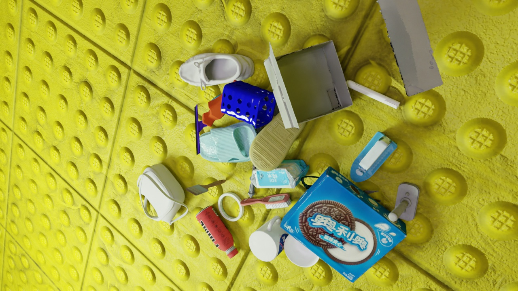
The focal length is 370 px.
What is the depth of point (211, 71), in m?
1.019
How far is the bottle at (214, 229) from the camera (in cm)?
118.5
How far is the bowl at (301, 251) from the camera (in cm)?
102.6
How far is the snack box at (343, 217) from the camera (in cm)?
91.4
